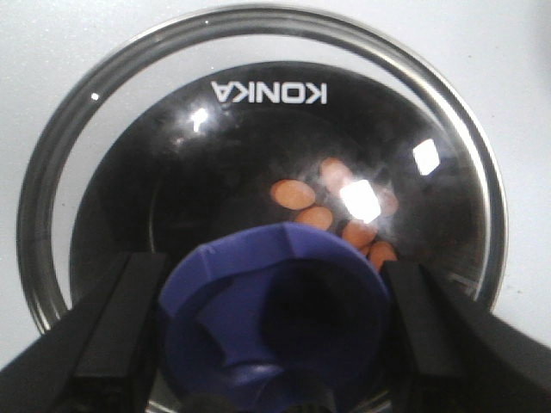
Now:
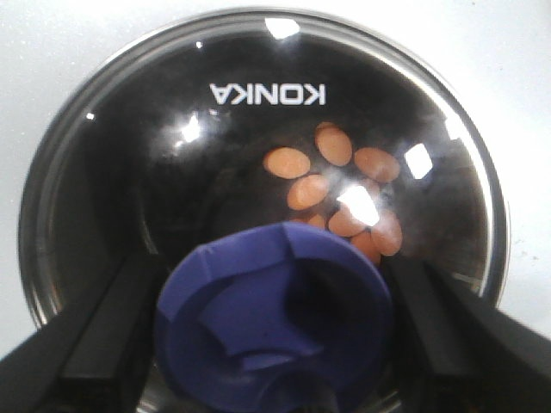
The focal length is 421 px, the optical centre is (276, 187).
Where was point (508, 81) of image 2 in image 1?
[498, 111]
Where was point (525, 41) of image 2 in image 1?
[515, 75]
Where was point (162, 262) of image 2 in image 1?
on the gripper
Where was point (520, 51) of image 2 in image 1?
[510, 84]
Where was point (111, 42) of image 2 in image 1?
hidden
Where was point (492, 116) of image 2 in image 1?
hidden
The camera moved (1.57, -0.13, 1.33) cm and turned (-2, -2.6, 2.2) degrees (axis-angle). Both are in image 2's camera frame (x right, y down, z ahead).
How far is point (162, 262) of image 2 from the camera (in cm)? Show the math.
Same point in image 1: it moves with the camera, so can't triangulate
Depth by eye ≈ 8.3 cm
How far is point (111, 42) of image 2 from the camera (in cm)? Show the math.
Same point in image 1: hidden, so can't triangulate
Depth by eye ≈ 23.4 cm
